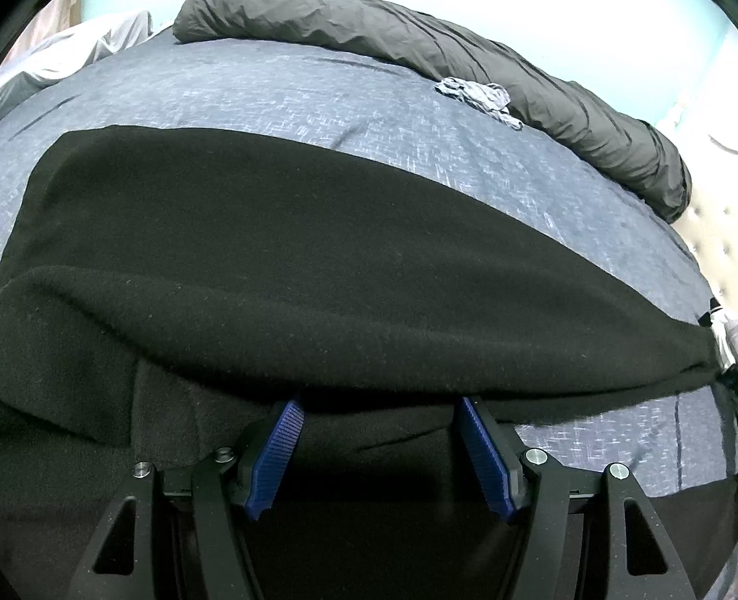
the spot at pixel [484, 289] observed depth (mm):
142
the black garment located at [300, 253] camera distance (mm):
127
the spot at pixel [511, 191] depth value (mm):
292
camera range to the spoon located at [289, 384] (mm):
Spoon not visible.
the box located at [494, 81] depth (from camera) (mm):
Not in the image.
